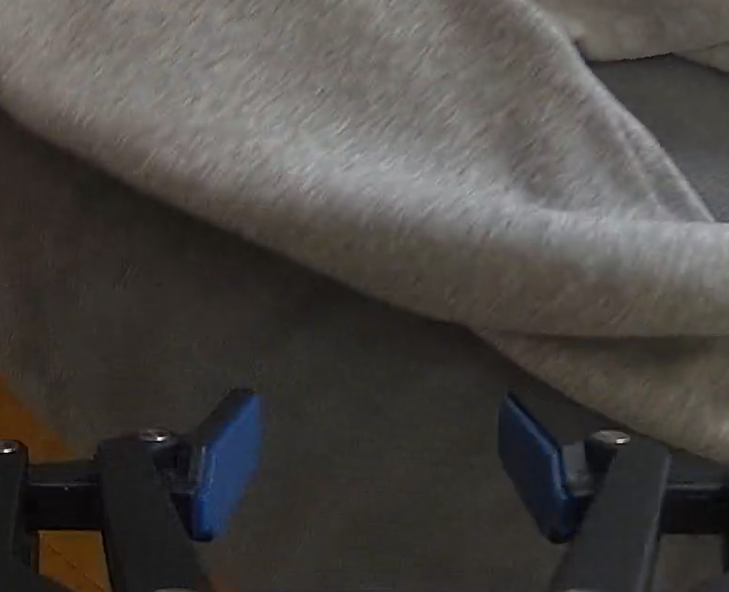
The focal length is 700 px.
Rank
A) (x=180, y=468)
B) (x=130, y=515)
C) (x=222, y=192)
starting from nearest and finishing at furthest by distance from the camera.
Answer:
(x=130, y=515) → (x=180, y=468) → (x=222, y=192)

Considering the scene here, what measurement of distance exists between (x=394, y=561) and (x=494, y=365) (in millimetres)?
81

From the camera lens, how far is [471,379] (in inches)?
9.86

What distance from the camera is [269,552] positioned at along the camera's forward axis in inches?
9.66

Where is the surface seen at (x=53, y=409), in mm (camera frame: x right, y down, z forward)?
(-124, 46, 259)

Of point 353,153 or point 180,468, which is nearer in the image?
point 180,468

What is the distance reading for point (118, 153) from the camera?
23.6cm

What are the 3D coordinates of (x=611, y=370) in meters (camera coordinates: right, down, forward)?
(0.084, 0.026, 0.229)

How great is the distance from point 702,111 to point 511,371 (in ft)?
0.467

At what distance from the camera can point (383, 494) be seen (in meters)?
0.247

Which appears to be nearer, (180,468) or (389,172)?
(180,468)

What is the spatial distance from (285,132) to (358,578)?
16.3 cm

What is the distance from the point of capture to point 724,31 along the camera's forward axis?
25.5 cm

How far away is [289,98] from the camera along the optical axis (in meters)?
0.246

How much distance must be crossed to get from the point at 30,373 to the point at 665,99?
0.943ft

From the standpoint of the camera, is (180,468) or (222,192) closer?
(180,468)

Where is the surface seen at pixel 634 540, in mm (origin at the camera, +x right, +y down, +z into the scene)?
(31, 29, 74)

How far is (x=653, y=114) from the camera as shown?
10.58 inches

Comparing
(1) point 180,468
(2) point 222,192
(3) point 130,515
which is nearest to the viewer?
(3) point 130,515

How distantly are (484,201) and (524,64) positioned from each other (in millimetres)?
59

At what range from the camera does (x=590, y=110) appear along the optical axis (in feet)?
0.805

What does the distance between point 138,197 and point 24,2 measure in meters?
0.095

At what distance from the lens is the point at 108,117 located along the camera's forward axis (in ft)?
0.781
